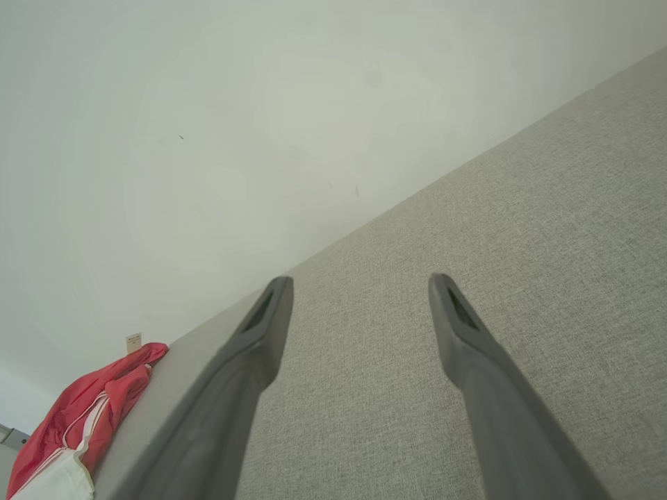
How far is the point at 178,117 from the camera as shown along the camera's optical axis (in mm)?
598

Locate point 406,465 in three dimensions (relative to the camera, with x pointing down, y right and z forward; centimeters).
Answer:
(12.2, 4.1, 18.0)

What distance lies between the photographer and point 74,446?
1.539ft

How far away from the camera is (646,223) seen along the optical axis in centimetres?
18.4

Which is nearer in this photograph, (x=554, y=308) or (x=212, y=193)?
(x=554, y=308)

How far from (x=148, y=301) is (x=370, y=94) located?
0.648m

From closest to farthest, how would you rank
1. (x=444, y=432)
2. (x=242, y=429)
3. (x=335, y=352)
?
(x=242, y=429)
(x=444, y=432)
(x=335, y=352)

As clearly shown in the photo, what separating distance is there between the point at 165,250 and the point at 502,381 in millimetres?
758

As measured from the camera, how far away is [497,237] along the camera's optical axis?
0.844 ft

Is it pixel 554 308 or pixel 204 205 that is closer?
pixel 554 308

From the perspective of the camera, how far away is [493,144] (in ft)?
1.760

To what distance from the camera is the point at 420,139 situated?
0.552 meters

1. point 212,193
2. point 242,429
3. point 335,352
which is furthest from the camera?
point 212,193

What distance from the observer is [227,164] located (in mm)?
623

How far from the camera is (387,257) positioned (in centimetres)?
34.6

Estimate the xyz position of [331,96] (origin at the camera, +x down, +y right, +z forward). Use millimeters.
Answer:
(-234, -1, 544)

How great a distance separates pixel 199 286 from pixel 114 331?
29.0cm

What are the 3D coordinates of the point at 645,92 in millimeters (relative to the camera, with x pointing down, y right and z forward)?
(-148, 287, 287)

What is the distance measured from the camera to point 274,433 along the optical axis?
26.6 centimetres

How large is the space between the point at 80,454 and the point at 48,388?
806mm

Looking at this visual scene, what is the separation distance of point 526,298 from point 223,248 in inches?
23.96

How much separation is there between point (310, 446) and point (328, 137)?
467mm

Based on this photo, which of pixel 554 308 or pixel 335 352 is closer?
pixel 554 308
